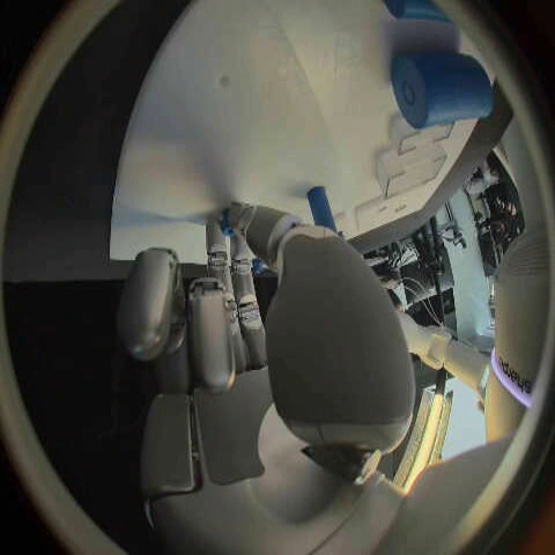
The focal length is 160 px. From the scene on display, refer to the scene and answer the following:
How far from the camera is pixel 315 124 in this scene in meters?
0.072

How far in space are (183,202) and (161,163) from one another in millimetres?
34

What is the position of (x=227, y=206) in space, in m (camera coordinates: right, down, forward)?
(-0.037, -0.045, 0.117)

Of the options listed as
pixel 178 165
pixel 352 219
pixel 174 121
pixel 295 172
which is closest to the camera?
pixel 174 121

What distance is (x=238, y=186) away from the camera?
102 mm

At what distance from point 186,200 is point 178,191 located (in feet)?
0.034

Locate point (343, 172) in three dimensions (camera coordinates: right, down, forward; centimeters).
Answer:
(6.2, -7.3, 11.7)

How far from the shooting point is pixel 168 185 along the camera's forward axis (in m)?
0.078

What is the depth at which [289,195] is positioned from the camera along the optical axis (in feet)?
0.426

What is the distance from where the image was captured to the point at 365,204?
0.580 ft

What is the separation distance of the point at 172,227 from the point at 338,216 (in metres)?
0.197

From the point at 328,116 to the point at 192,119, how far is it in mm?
73

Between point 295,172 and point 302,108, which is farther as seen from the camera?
point 295,172

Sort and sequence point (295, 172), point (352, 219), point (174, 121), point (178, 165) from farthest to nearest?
point (352, 219) > point (295, 172) > point (178, 165) > point (174, 121)

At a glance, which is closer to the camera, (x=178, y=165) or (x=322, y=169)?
(x=178, y=165)

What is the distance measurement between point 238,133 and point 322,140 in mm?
54

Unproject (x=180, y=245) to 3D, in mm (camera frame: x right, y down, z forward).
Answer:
(-102, -28, 155)

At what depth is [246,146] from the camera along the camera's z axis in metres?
0.074

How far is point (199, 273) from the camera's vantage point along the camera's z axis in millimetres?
275

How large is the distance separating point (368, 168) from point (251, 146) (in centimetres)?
11.1

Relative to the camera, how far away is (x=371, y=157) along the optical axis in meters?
0.103

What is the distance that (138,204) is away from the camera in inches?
3.04

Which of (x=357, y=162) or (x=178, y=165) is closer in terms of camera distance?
(x=178, y=165)
